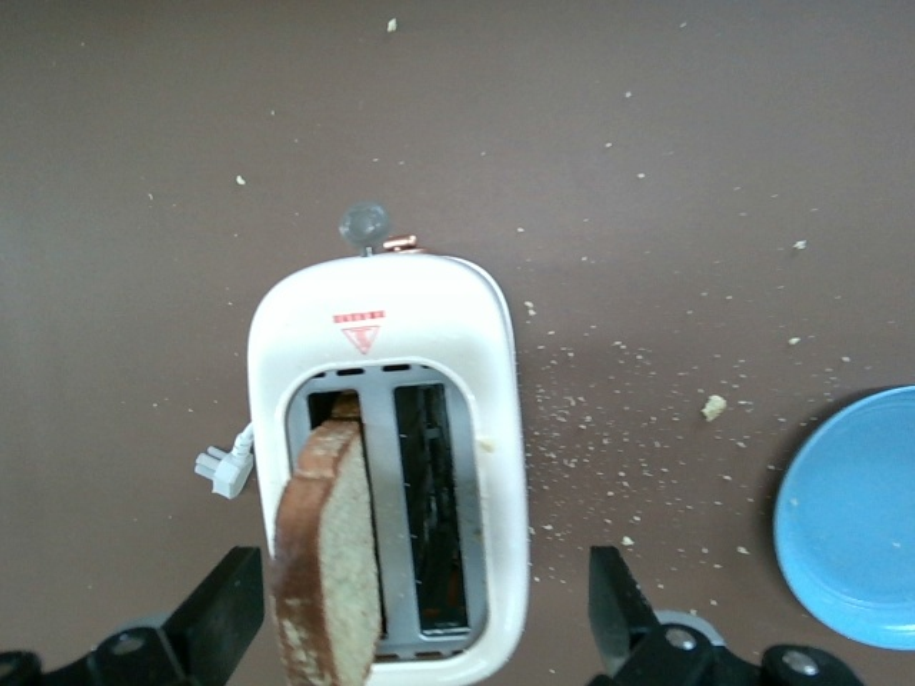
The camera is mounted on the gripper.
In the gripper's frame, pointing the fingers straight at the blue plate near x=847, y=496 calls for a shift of 30 centimeters to the right and 7 centimeters down.
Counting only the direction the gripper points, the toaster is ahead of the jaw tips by 9 centimeters.
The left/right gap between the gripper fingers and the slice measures 4 centimeters to the left.
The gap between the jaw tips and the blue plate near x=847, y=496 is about 39 centimeters.
